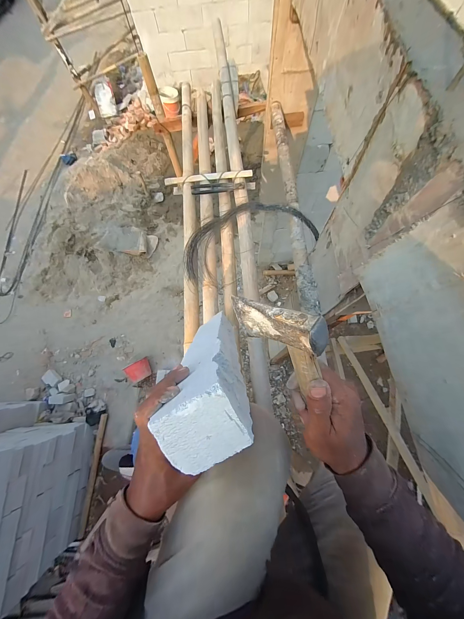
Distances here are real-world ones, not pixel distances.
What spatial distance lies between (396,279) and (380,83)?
1.226ft

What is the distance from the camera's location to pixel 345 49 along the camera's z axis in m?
0.54

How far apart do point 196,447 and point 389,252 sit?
451 millimetres

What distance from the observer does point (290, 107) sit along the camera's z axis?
4.120 feet

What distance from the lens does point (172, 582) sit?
0.25 meters

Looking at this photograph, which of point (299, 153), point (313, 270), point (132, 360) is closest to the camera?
point (313, 270)

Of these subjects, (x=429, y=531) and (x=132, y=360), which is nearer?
(x=429, y=531)

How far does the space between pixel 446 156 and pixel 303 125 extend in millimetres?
1388

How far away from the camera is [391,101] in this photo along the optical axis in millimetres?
397

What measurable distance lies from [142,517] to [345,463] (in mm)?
226

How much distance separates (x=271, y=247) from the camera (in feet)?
8.57

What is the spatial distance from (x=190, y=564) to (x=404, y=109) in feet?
2.33

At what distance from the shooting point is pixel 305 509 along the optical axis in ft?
1.44

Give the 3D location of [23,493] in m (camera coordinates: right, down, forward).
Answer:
(-1.645, 1.456, 1.777)

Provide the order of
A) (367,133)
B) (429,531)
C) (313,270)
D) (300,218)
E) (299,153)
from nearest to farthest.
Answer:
1. (429,531)
2. (367,133)
3. (313,270)
4. (300,218)
5. (299,153)

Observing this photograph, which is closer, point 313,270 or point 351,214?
point 351,214

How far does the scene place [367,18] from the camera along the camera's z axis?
0.45 meters

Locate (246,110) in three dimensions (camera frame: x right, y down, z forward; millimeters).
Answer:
(88, -1189, 1347)

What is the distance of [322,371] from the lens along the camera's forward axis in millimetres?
246

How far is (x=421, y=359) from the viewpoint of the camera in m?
0.37

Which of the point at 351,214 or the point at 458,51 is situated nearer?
the point at 458,51

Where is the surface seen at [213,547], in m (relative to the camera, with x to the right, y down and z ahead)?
(-0.020, 0.255, 0.241)

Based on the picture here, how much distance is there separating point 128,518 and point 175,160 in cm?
190.3
